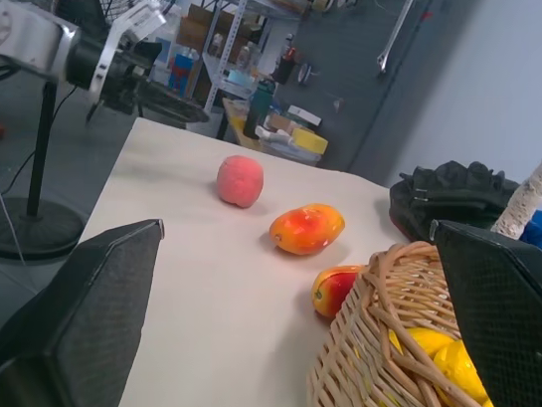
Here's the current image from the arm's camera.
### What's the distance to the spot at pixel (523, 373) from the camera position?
6.7 cm

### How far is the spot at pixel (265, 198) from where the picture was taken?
55.5 cm

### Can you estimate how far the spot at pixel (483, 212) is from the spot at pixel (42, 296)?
58.0 cm

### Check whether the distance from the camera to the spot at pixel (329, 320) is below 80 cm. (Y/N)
Y

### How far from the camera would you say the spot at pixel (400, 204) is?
61.1 cm

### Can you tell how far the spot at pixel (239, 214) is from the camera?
48.9 cm

